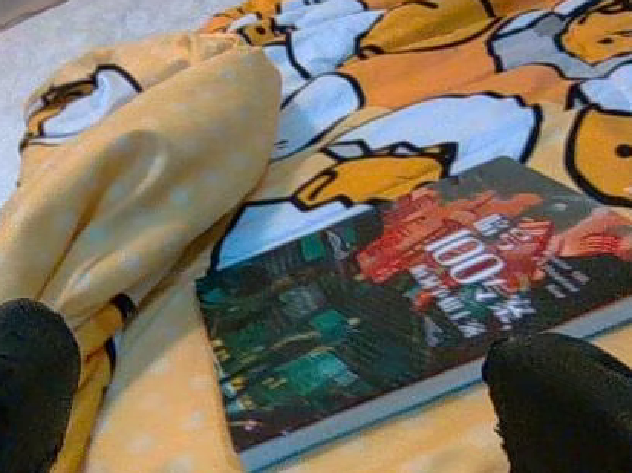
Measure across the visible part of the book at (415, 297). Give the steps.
Real size ≈ 19.5 cm
Edge pixels: (219, 377), (619, 216)
Size in pixels = √((619 − 219)² + (377 − 216)²) = 431 px
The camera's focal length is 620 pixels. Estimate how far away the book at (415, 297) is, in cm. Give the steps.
Depth = focal length × real size / size in pixels = 620 × 19.5 / 431 = 28.1 cm
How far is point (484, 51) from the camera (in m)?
0.50
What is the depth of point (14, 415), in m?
0.08
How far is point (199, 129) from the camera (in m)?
0.36
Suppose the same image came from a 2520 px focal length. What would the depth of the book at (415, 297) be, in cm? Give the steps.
Depth = focal length × real size / size in pixels = 2520 × 19.5 / 431 = 114.0 cm
